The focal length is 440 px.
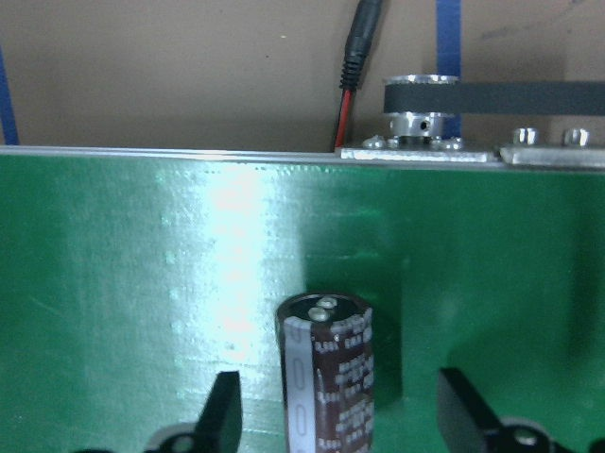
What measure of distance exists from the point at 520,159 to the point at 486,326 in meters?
0.06

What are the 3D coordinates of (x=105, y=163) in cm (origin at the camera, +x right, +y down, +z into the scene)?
(-7.7, -2.3, 16.5)

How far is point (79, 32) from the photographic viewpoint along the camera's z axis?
0.756 feet

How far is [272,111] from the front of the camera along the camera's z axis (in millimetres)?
216

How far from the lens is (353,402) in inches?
5.48

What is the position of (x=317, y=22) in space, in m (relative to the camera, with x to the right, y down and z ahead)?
(0.004, -0.093, 0.201)

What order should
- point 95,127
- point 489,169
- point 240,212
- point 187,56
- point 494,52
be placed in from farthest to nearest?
point 95,127 → point 187,56 → point 494,52 → point 240,212 → point 489,169

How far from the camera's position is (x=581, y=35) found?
17.8 cm

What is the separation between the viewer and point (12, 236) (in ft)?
0.60

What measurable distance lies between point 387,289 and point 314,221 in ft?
0.11

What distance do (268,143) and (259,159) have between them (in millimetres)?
71

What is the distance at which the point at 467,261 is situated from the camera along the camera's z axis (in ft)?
0.46

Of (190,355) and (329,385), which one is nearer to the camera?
(329,385)

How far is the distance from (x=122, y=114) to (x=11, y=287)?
102 mm

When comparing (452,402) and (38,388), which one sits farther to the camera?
(38,388)

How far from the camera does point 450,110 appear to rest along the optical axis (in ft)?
0.50

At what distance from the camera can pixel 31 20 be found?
236 millimetres
